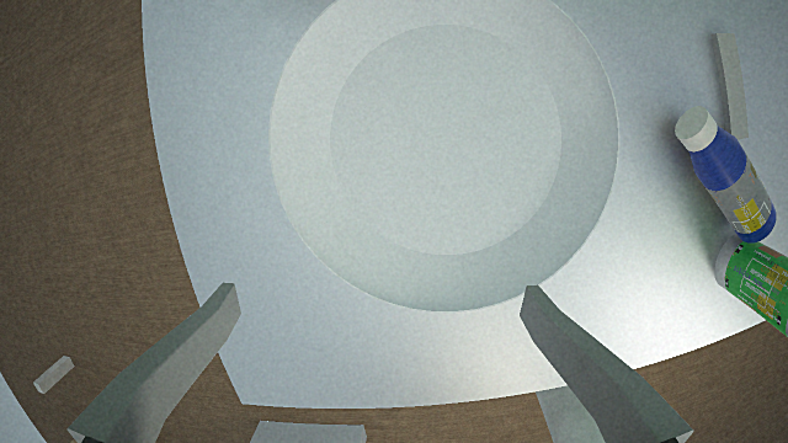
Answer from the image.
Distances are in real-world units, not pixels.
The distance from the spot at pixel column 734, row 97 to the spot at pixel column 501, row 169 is 0.21 m.
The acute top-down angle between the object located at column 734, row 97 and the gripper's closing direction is 74°.
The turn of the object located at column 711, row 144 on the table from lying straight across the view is 33°.
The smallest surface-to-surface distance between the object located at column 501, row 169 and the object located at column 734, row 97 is 0.13 m.
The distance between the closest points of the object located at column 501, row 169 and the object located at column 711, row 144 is 0.05 m.
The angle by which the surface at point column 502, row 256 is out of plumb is 67°.
